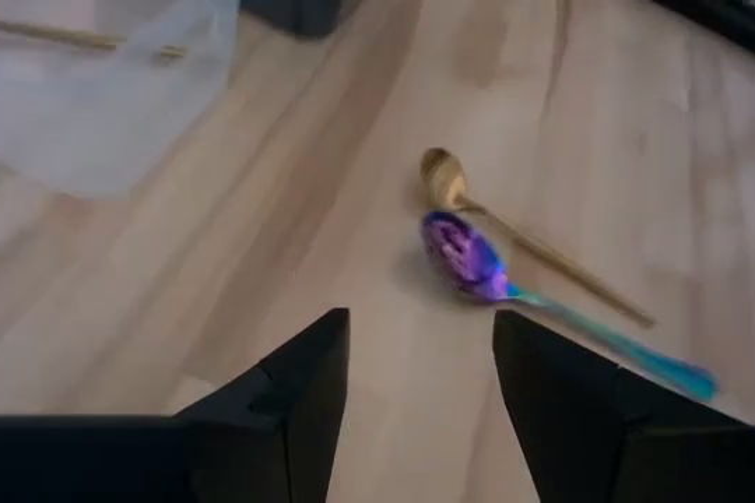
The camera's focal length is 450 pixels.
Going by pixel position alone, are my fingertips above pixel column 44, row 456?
Yes.
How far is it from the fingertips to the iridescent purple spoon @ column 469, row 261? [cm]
About 13.0 centimetres straight-line.
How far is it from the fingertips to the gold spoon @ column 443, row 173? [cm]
About 17.0 centimetres straight-line.
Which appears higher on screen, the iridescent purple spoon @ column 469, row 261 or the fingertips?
In the camera image, the iridescent purple spoon @ column 469, row 261 appears higher than the fingertips.
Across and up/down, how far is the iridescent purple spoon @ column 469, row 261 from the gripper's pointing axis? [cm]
It's 3.2 centimetres to the right and 2.8 centimetres down.
